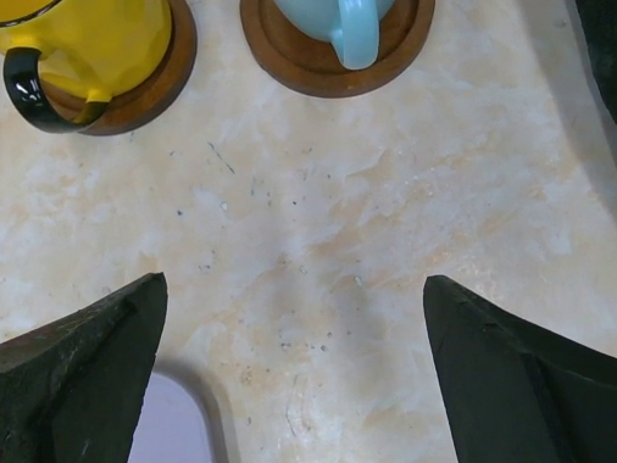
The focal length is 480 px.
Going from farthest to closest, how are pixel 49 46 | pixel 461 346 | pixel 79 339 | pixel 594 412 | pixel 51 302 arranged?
pixel 51 302 → pixel 49 46 → pixel 461 346 → pixel 79 339 → pixel 594 412

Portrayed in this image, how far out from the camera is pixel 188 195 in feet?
0.88

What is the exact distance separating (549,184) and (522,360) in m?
0.19

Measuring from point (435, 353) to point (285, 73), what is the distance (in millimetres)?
181

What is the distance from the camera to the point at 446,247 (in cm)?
25.0

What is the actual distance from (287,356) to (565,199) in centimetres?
16.6

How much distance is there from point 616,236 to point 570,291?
0.121 feet

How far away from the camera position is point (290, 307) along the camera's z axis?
0.838 feet

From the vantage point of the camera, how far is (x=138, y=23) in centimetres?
23.2

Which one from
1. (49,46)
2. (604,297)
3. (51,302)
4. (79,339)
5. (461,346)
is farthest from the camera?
(51,302)

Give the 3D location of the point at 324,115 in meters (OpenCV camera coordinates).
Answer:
(0.009, -0.065, 0.266)

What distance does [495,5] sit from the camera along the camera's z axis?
263 millimetres

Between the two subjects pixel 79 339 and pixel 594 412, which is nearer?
pixel 594 412

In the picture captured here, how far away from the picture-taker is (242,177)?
26.7 cm

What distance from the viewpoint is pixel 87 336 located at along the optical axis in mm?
95

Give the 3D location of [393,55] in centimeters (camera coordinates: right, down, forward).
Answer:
(4.6, -9.5, 25.6)

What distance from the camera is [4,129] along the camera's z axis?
0.944ft

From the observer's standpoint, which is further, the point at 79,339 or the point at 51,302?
the point at 51,302

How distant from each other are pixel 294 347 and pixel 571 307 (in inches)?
5.58

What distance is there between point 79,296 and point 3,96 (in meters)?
0.14

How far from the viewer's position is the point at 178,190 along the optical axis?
10.65 inches

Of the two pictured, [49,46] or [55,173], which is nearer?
[49,46]

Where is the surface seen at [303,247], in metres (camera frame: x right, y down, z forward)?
(-0.003, 0.009, 0.258)
